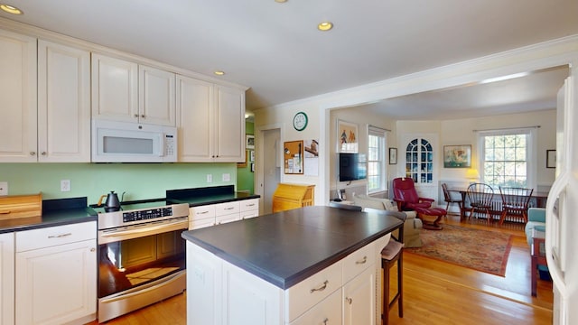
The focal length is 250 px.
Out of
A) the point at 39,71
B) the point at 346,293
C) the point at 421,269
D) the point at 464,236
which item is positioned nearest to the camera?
the point at 346,293

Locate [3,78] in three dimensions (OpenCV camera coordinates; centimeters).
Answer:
(-221, -65, 190)

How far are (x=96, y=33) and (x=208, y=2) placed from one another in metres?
1.16

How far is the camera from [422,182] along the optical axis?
6609 millimetres

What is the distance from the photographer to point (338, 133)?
4633mm

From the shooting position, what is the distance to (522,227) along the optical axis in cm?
510

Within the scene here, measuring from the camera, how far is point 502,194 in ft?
17.7

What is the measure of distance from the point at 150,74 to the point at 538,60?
3767 millimetres

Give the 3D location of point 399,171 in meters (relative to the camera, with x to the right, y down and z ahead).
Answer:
(3.00, 0.26, 6.66)

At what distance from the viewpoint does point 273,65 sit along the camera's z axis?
2.75m

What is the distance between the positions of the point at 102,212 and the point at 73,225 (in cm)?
20

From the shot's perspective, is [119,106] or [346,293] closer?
[346,293]

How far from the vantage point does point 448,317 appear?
85.8 inches

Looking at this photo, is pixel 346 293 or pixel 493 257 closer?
pixel 346 293

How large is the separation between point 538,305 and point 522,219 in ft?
13.9

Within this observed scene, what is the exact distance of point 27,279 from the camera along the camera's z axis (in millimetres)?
1793

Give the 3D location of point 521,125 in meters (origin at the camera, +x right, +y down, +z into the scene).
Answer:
(5.26, -0.83, 5.55)

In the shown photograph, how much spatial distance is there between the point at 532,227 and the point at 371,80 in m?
2.89

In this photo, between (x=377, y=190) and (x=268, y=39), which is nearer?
(x=268, y=39)

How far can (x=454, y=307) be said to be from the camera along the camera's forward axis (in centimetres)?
233

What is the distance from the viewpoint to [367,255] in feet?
5.16

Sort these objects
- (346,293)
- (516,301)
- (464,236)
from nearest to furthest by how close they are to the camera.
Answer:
(346,293)
(516,301)
(464,236)

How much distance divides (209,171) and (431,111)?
15.6 ft
